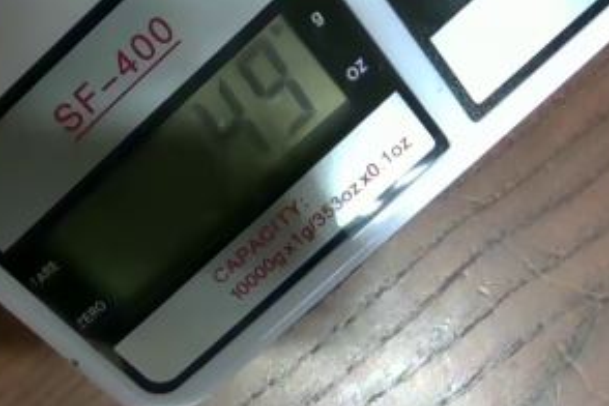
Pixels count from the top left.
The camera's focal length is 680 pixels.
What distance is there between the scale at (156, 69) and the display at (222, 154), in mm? 17 mm
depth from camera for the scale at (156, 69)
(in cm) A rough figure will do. 10 cm
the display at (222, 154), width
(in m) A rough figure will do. 0.02 m
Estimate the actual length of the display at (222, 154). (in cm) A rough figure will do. 5 cm
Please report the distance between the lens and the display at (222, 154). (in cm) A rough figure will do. 11 cm
